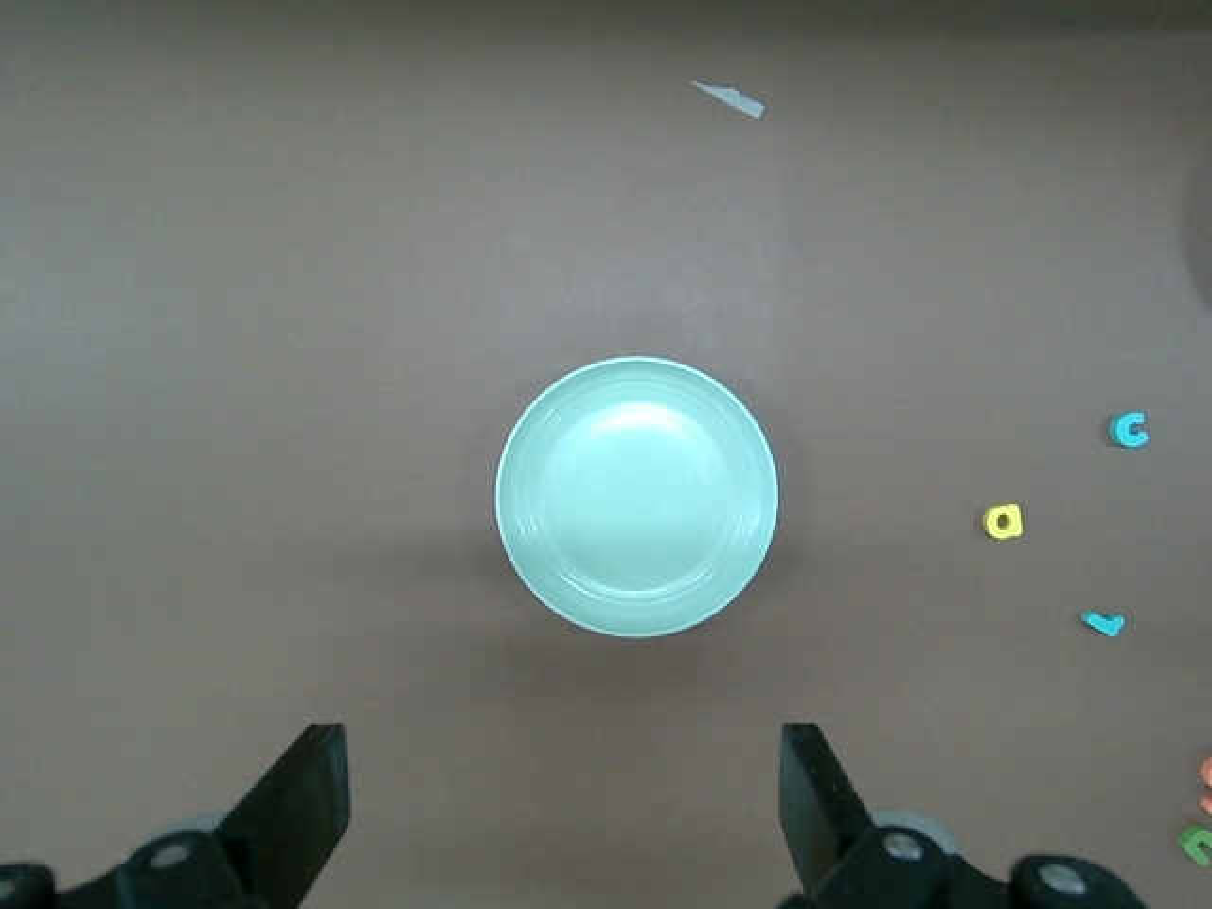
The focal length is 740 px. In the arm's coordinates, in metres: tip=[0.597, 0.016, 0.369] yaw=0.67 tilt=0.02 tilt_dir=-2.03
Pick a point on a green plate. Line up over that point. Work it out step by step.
Green plate: at (637, 483)
Going straight down, the gripper lands at: (609, 498)
Gap right in the image ≈ 0.021 m
Gap up in the image ≈ 0.010 m
Image right, in the arm's axes = (cos(yaw), sin(yaw)) = (cos(0.67), sin(0.67)) = (0.784, 0.621)
Image up, in the arm's axes = (-sin(yaw), cos(yaw)) = (-0.621, 0.784)
Move = gap right × image right + gap up × image up = 0.021 × (0.784, 0.621) + 0.010 × (-0.621, 0.784) = (0.010, 0.021) m
Goal = tip + move = (0.597, 0.016) + (0.010, 0.021) = (0.607, 0.037) m
Length of the move = √(0.010² + 0.021²) = 0.023 m
Lined up to begin with (within 0.02 m)? 0.023 ≥ 0.02, so no
